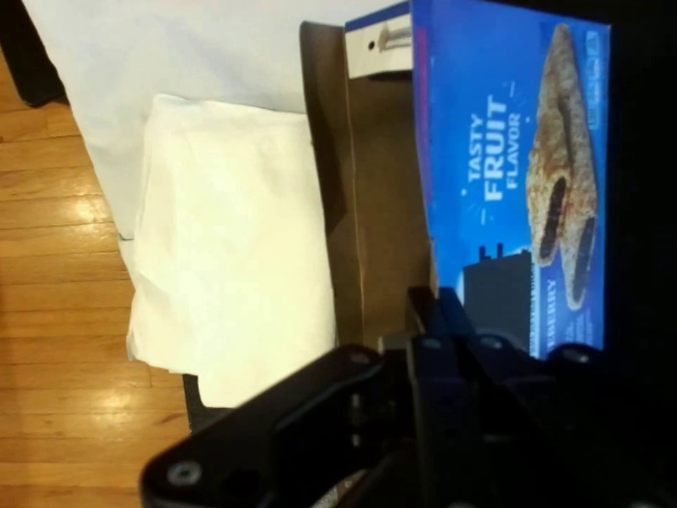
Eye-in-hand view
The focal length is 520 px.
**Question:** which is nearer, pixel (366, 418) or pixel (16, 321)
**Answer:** pixel (366, 418)

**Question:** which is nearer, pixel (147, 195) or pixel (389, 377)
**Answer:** pixel (389, 377)

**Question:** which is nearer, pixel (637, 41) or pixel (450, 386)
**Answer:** pixel (450, 386)

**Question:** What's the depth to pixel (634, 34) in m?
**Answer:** 0.284

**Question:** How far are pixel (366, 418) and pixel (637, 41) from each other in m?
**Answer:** 0.276

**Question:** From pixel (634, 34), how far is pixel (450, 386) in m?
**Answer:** 0.273

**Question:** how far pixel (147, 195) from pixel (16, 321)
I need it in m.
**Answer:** 1.162

